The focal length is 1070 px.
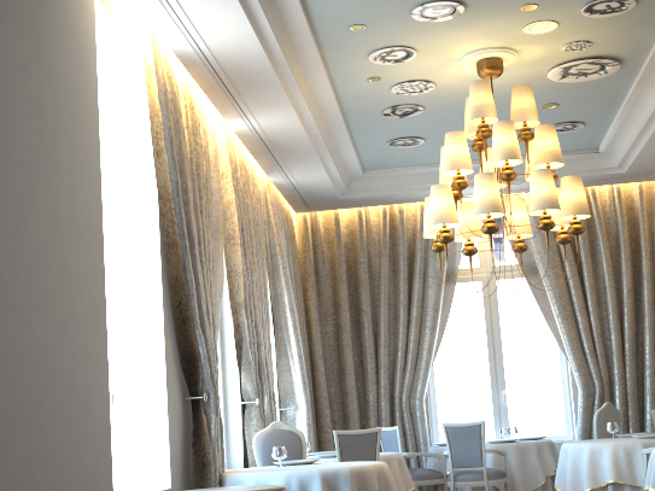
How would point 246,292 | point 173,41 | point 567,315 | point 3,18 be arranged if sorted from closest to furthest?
point 3,18
point 173,41
point 246,292
point 567,315

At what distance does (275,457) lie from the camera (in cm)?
888

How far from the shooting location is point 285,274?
1283 cm

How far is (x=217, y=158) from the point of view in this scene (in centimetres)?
1002

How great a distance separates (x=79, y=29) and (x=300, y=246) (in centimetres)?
826

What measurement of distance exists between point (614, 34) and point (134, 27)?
4.12 m

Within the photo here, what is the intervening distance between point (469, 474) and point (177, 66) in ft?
18.1

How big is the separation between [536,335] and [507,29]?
1254cm

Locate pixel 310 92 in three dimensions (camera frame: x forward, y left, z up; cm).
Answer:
(1002, 16, 143)

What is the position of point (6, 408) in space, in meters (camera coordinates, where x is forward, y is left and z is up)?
(5.06, 1.54, -0.78)

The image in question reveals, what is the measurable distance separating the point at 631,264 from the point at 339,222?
3859mm

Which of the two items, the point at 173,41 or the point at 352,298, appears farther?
the point at 352,298

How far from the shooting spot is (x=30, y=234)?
5571mm

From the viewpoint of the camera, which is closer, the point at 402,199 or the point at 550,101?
the point at 550,101

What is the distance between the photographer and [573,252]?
14313 millimetres

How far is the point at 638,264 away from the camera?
14.2 metres

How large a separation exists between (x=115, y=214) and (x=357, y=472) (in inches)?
108

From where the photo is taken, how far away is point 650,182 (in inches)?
564

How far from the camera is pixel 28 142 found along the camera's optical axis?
5.66m

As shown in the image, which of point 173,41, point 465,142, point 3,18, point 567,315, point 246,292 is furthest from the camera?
point 567,315

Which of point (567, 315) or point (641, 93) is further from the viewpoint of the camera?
point (567, 315)

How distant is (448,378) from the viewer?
20835 mm

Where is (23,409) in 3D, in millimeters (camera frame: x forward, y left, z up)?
(5261, 1514, -817)
